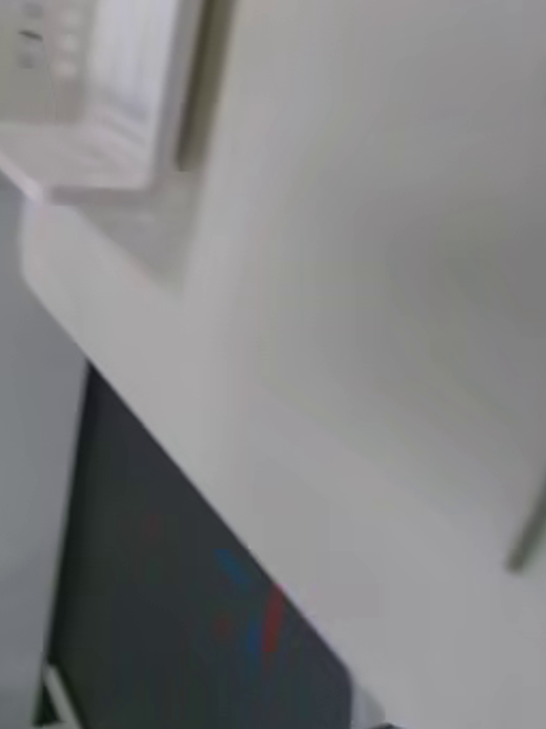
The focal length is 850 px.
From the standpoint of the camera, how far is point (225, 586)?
85.45 inches

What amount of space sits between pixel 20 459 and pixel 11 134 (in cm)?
224.9

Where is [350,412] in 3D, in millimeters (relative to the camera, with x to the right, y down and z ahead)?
(44, 26, 501)

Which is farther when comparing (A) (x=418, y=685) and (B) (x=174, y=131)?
(B) (x=174, y=131)

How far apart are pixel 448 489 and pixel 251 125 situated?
0.930 ft

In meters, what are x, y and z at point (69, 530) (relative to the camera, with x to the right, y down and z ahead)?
(-0.730, 0.585, 3.071)

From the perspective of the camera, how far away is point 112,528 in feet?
9.039

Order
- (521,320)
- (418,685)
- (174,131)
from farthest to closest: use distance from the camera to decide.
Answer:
1. (174,131)
2. (418,685)
3. (521,320)

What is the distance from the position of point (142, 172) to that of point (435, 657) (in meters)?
0.391

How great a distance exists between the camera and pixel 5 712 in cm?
330.5

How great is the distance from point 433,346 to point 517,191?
91 mm

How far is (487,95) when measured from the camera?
0.400 meters

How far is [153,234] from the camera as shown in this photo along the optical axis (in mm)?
713

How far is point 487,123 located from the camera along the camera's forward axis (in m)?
0.401

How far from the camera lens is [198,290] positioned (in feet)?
2.128

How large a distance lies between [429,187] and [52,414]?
8.383 ft

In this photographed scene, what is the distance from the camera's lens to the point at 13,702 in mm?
3312

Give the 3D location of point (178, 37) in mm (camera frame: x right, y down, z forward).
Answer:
(-68, -239, 589)

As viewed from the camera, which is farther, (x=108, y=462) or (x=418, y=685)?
(x=108, y=462)

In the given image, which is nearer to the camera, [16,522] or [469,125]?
[469,125]

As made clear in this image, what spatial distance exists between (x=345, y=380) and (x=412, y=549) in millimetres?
99

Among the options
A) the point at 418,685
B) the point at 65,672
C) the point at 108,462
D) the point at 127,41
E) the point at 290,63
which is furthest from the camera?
the point at 65,672

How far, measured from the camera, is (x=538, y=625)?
398 mm
